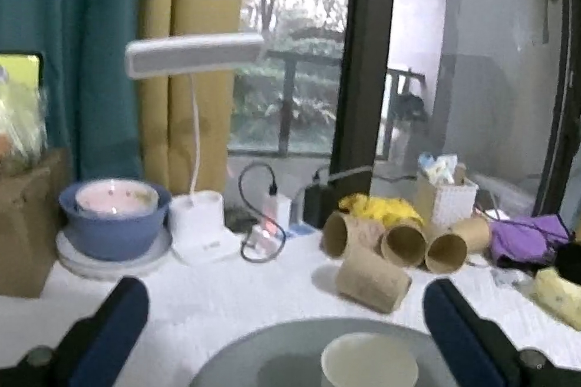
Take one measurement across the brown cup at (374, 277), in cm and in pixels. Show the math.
True size ≈ 6.4 cm
Edge pixels: (362, 303), (384, 258)
Apparent size = sqrt((384 - 362)^2 + (303 - 258)^2) = 50 px
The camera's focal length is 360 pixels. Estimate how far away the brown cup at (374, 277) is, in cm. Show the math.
Depth = focal length * true size / apparent size = 360 * 6.4 / 50 = 46.1 cm
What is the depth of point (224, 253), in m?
0.537
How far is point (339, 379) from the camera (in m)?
0.221
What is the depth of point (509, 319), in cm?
40.8
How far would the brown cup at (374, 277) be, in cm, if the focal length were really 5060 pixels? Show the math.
Depth = focal length * true size / apparent size = 5060 * 6.4 / 50 = 647.7 cm
